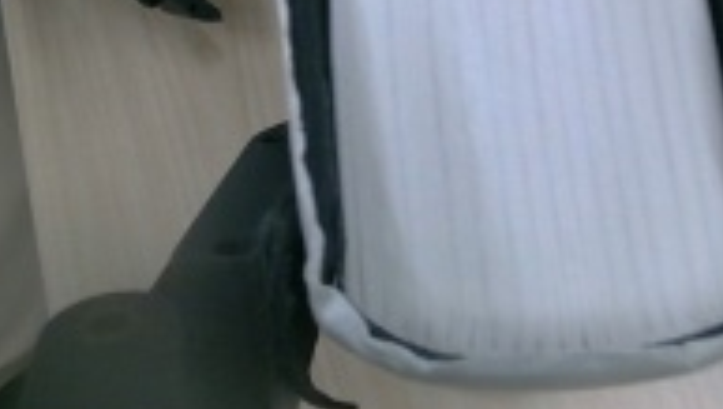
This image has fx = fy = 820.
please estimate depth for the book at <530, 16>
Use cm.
9.0 cm
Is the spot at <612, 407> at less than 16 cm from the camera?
nope
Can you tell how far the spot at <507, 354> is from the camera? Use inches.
3.4 in
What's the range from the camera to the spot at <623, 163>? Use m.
0.087 m
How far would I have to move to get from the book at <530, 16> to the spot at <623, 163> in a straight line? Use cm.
2.0 cm
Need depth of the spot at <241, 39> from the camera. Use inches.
12.0 in
